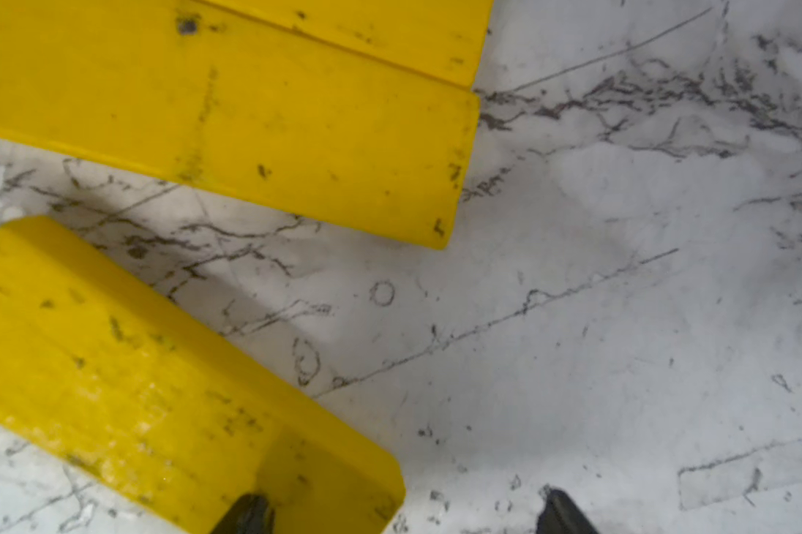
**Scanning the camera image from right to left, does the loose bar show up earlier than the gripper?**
No.

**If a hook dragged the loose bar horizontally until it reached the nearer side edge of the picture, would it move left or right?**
Left.

